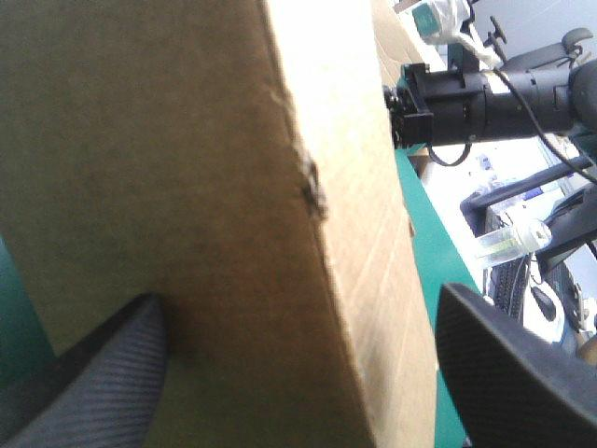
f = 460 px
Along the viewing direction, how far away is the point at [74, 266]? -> That's 12.4 cm.
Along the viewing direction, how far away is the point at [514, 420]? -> That's 8.2 cm.
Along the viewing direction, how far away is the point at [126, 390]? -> That's 9.6 cm.
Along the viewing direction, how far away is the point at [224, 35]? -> That's 8.9 cm.
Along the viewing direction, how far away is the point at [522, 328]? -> That's 9.2 cm.
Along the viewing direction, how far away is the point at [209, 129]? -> That's 9.7 cm.
